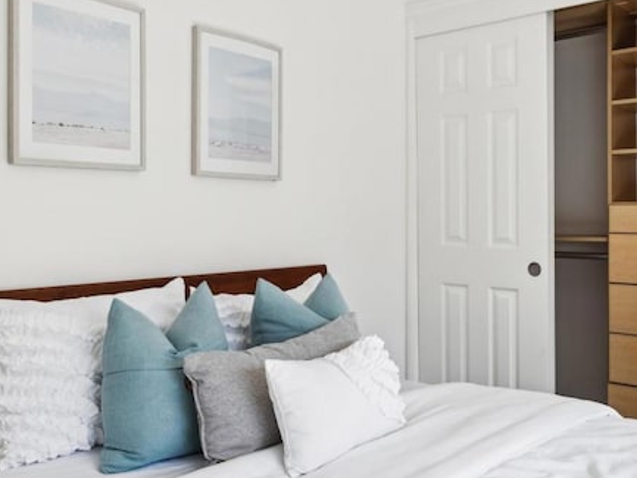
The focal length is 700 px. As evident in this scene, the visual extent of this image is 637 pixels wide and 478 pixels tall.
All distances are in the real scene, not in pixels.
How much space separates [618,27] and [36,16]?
8.36 feet

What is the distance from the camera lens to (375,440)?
1857 millimetres

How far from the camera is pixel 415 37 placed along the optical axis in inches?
139

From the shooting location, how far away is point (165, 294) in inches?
87.9

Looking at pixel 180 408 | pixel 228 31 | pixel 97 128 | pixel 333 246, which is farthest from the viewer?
pixel 333 246

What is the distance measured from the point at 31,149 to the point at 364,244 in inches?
66.1

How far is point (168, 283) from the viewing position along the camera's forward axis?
238 centimetres

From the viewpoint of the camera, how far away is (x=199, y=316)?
2.02m

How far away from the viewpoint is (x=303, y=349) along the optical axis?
206 cm

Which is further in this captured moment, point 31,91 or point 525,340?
point 525,340

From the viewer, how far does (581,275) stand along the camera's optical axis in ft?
12.4

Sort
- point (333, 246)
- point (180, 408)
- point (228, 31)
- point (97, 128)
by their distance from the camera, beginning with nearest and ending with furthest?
1. point (180, 408)
2. point (97, 128)
3. point (228, 31)
4. point (333, 246)

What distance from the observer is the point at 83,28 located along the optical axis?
220 cm

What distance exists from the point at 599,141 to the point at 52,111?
2.77 metres

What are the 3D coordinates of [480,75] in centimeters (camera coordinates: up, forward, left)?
(79, 333, -78)

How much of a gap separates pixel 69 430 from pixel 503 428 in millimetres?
1159

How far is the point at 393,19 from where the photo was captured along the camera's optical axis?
350 cm

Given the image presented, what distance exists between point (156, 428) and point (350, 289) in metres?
1.61

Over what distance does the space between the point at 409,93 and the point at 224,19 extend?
1.23 meters

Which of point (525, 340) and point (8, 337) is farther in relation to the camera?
point (525, 340)

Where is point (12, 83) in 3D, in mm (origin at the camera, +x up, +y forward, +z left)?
(448, 2041, 877)

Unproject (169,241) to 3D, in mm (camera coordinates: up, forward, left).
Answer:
(-10, 2502, 524)
